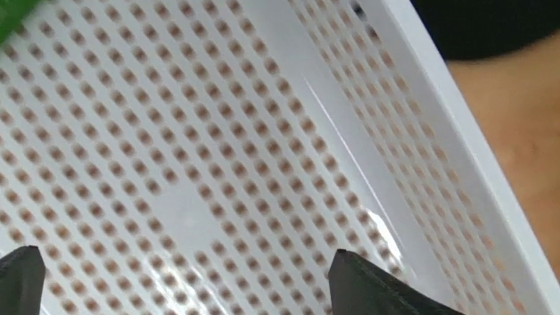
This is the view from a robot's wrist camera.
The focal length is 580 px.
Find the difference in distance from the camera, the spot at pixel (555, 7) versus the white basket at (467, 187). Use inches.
Around 2.1 inches
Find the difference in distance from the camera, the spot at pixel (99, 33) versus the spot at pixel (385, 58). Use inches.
Around 1.6 inches
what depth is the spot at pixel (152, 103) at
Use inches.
Around 11.6 inches
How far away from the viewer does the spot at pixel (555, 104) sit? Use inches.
Around 13.6 inches
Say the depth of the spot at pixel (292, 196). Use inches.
Around 12.4 inches
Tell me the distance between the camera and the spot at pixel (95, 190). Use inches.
Around 11.6 inches
